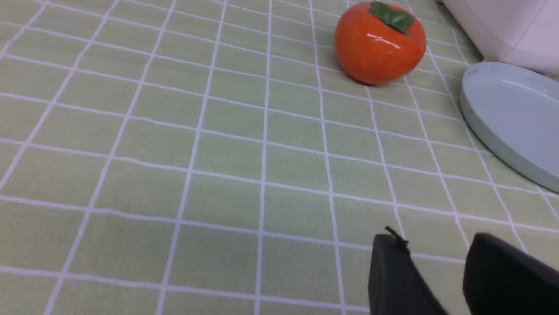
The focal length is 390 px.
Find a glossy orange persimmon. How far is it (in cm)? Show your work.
Pixel: (380, 44)
Opposite edges: (335, 32), (422, 57)
Apparent size = √((422 - 335)² + (57 - 32)²) = 91 px
Physical size ≈ 8.1 cm
Distance = focal length · physical size / apparent size = 390 · 8.1 / 91 = 34.7 cm
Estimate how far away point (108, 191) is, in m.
0.22
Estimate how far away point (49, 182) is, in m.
0.21
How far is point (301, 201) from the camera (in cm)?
25.0
